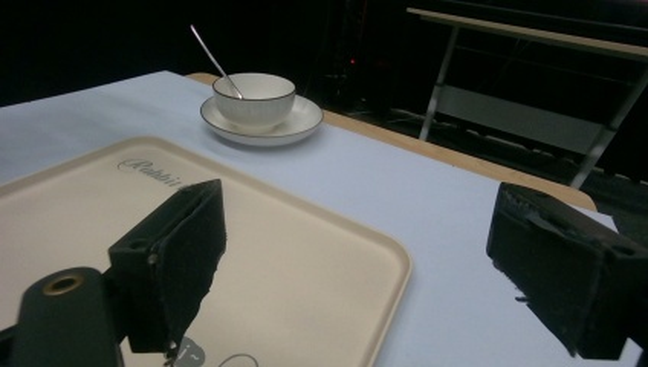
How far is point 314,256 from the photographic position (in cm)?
30.6

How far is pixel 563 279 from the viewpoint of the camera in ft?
0.223

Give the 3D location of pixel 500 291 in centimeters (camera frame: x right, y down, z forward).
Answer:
(15.9, 9.7, 29.7)

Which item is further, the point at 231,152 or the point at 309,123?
the point at 309,123

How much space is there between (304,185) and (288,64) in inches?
55.41

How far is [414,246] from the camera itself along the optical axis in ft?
1.097

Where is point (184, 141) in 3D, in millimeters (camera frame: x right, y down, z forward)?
(-192, -57, 456)

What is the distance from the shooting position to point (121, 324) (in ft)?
0.217

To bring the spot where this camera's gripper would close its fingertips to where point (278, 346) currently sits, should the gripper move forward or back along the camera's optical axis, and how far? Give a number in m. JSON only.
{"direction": "forward", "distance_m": 0.119}

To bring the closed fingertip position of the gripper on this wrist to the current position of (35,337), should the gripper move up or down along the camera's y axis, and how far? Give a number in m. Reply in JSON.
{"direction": "down", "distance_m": 0.017}

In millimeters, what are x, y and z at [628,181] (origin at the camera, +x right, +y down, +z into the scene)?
(1692, -10, 1828)

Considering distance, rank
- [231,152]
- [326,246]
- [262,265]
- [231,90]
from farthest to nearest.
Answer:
[231,90] > [231,152] > [326,246] > [262,265]

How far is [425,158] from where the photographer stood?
0.496m

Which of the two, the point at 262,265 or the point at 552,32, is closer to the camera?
the point at 262,265

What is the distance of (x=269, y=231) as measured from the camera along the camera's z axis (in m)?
0.326

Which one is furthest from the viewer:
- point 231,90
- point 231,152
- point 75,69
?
point 75,69

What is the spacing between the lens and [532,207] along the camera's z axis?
0.253 feet

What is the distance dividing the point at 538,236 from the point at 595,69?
1.999m

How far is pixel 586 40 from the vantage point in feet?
3.238

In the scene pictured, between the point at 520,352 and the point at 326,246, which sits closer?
the point at 520,352

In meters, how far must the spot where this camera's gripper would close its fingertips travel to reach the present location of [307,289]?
0.183

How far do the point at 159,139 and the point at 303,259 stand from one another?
0.263 meters

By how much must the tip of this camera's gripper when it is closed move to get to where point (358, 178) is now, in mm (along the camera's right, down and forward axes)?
(36, -13, 317)

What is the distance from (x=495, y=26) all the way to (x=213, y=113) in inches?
40.05

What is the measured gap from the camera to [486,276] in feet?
1.020

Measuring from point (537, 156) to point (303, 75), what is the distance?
144.1 centimetres

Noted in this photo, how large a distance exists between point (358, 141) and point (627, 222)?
168.9cm
